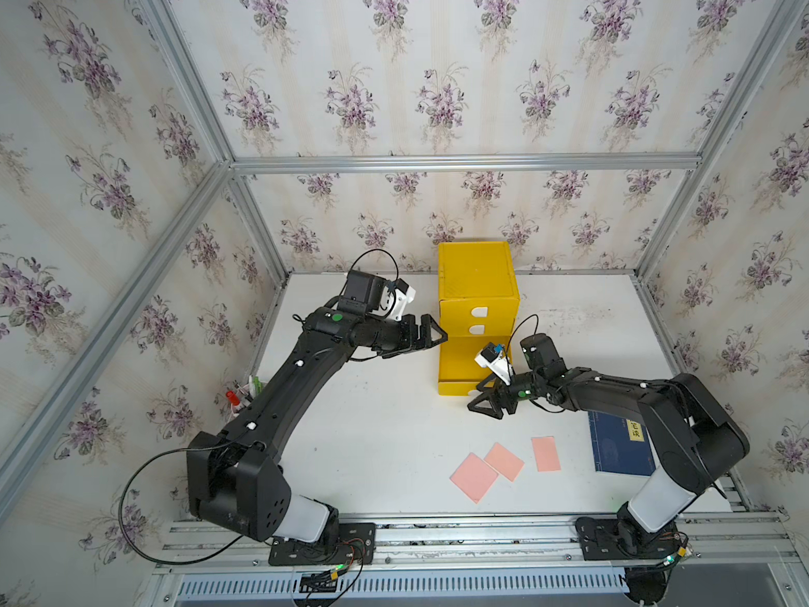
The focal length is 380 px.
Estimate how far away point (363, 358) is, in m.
0.684
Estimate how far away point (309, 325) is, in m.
0.559
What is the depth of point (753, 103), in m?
0.834
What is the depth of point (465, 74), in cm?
84.3
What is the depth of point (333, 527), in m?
0.659
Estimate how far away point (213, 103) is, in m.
0.860
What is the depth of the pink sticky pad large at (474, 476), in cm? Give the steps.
Edges: (460, 463), (489, 489)
Real span ≈ 8.2 cm
Span in pixels = √((489 − 460)² + (489 − 463)²) = 39 px
Distance = focal length × real span / span in pixels = 380 × 8.2 / 39 = 79.9 cm
